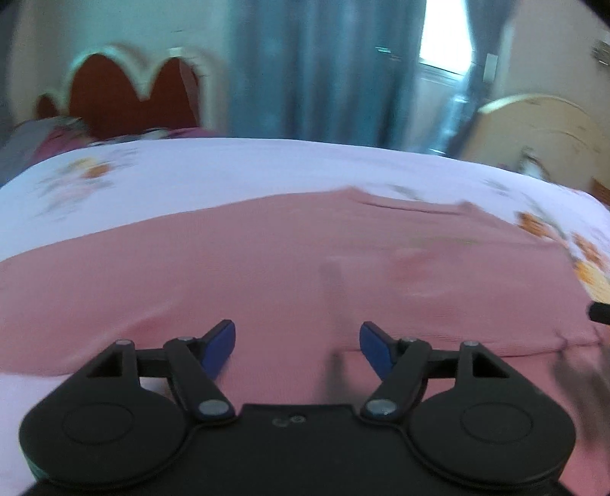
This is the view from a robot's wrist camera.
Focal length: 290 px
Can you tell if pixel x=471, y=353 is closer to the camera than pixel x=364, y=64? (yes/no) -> Yes.
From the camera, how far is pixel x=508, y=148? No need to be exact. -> 1158 mm.
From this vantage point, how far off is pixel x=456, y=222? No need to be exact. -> 319 mm.
